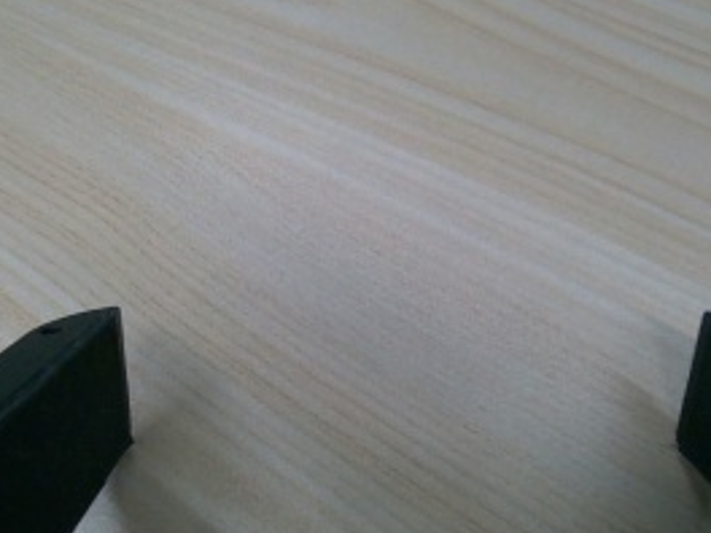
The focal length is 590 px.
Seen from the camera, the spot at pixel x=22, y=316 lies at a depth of 0.108 m.
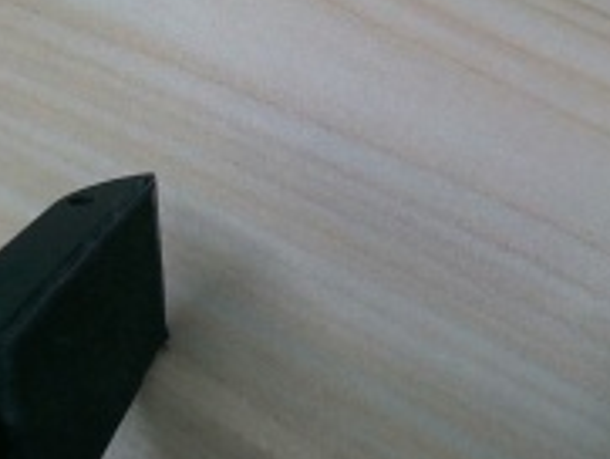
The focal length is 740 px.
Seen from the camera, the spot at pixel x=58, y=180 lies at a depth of 0.118 m.
